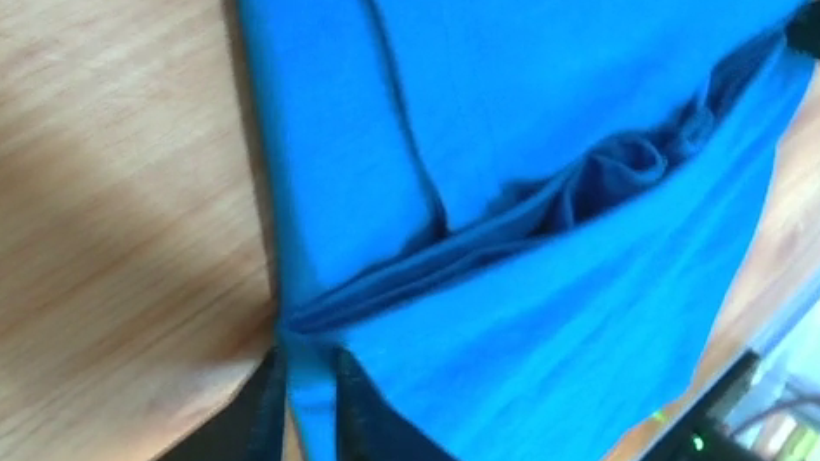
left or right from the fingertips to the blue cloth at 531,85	right
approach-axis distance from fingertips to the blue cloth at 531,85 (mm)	49
